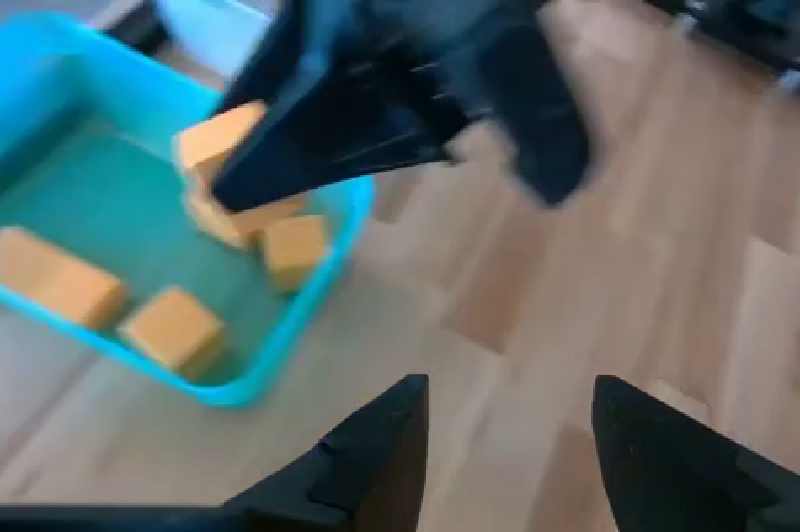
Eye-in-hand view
### Do you need to move left to be aligned with the orange block at column 16, row 260?
yes

### The teal bin at column 59, row 111 closer than 20 centimetres to the fingertips?
no

### The orange block at column 16, row 260 is how far from the camera? Answer in a sentence.
In this image, the depth of the orange block at column 16, row 260 is roughly 25.2 centimetres.

